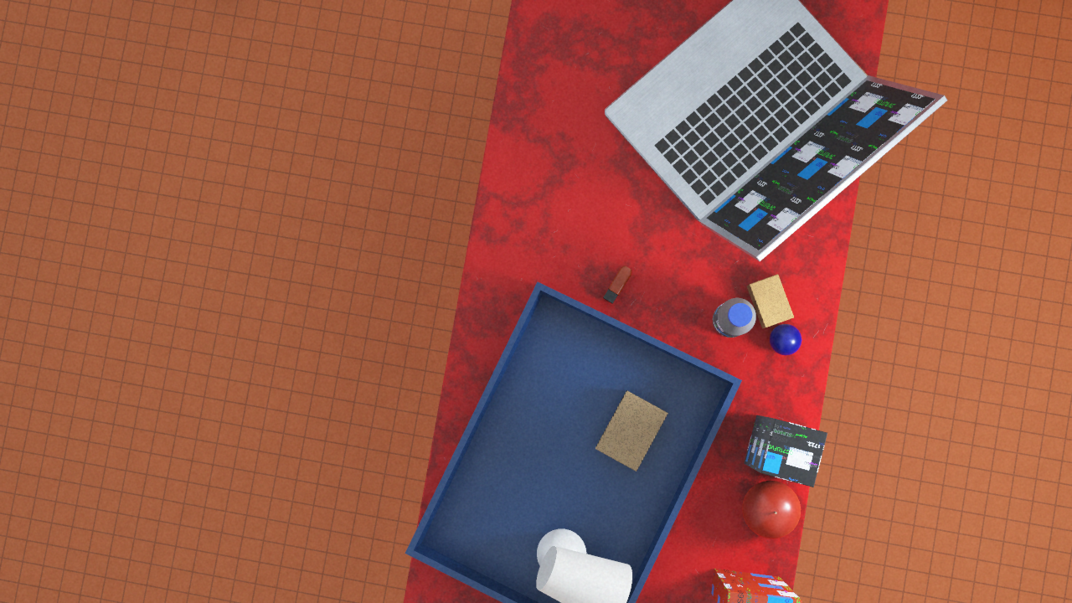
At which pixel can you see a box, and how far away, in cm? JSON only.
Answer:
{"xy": [785, 450], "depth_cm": 152.1}

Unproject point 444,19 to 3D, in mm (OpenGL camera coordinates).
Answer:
(-180, 554, -2455)

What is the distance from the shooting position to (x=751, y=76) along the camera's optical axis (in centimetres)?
172.9

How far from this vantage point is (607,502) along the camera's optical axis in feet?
5.613

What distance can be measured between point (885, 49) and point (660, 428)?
1079 millimetres

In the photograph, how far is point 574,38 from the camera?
1.759 meters

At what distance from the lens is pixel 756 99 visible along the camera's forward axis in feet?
5.665

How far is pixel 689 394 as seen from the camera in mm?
1715

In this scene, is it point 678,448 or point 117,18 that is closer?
point 678,448

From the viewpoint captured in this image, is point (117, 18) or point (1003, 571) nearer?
point (1003, 571)

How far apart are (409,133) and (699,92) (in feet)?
2.809

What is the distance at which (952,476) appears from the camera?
92.29 inches

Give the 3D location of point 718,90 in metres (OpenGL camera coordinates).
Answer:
(0.254, 0.292, -1.730)

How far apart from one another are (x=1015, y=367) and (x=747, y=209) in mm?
967

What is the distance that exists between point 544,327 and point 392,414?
758mm

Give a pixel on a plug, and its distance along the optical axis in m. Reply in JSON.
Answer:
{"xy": [618, 284], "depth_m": 1.718}

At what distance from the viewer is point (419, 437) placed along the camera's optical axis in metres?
2.403

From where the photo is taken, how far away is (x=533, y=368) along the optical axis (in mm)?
1729

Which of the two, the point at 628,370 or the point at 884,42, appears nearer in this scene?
the point at 628,370
